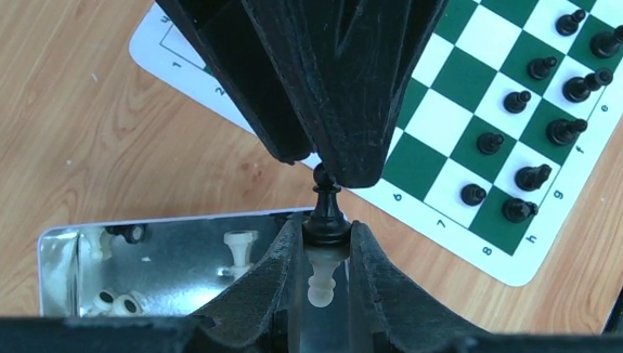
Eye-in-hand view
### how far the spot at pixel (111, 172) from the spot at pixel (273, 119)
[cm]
Approximately 25.1 centimetres.

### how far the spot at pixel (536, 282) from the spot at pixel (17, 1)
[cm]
Approximately 43.0 centimetres.

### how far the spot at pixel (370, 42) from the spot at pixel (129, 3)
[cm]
Approximately 30.9 centimetres.

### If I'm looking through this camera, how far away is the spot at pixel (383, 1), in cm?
It's 9.5 centimetres away.

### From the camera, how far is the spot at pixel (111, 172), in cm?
Maybe 34.2 centimetres.

